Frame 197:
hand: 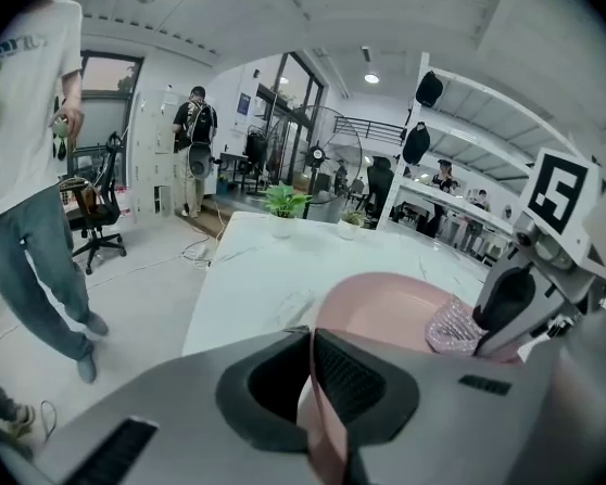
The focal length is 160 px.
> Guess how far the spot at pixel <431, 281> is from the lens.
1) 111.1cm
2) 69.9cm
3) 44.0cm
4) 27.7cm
4)
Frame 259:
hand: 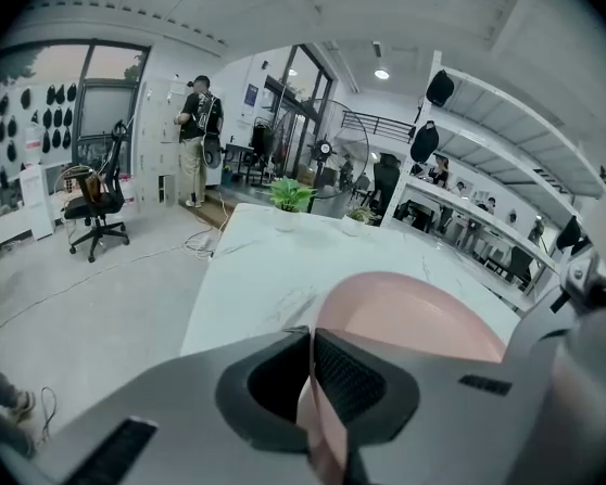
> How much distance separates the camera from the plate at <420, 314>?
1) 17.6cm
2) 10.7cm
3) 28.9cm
1)
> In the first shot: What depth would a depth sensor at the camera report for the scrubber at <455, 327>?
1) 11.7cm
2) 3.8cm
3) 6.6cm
1)
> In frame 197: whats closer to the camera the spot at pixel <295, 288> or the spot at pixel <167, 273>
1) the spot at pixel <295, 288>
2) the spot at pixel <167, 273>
1)
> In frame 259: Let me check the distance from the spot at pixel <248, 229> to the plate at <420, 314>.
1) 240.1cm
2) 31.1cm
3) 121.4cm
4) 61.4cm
2)
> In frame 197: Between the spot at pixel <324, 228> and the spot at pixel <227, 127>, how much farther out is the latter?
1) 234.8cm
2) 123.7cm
1)
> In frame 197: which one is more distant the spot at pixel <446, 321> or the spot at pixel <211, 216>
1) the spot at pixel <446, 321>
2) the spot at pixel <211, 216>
2)
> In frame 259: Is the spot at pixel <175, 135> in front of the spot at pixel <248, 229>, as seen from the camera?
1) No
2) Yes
1)
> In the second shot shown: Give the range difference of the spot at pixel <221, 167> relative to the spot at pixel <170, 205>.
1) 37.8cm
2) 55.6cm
2)
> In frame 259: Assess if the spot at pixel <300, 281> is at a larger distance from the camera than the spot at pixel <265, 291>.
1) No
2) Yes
2)
